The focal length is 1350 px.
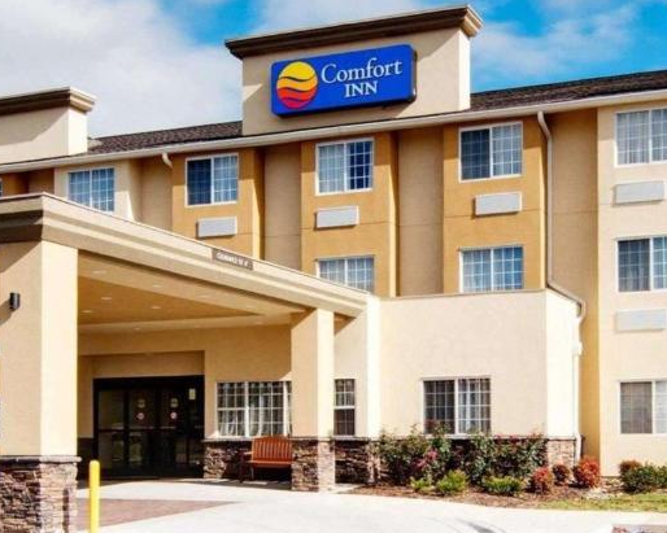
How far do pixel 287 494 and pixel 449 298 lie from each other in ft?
19.7

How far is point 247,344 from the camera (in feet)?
109

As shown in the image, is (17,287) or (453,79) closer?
(17,287)

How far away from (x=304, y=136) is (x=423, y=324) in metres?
6.15

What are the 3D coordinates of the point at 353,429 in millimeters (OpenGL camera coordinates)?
(448, -3683, -30822)

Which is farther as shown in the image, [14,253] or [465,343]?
[465,343]

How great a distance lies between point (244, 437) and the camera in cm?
3301

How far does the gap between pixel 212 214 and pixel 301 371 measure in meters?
7.50

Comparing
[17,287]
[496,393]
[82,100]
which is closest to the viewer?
[17,287]

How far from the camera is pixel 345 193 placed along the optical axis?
33.9 meters

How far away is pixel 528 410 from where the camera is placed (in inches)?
1158

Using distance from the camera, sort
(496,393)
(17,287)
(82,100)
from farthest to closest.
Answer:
(82,100) → (496,393) → (17,287)

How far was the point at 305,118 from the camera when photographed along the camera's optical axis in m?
34.7

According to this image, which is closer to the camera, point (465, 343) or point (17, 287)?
point (17, 287)

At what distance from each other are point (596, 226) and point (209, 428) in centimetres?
1051

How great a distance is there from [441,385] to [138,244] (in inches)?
427

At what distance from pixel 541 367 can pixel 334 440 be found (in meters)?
4.84

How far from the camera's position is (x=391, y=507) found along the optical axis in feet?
82.3

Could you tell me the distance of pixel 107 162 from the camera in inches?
1442

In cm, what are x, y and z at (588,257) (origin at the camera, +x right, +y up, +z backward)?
(597, 22, -3203)

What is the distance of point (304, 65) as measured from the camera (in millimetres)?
34394

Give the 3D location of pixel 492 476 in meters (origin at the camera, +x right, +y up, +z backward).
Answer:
(3.33, -4.40, -28.83)

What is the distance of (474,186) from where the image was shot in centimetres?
3271
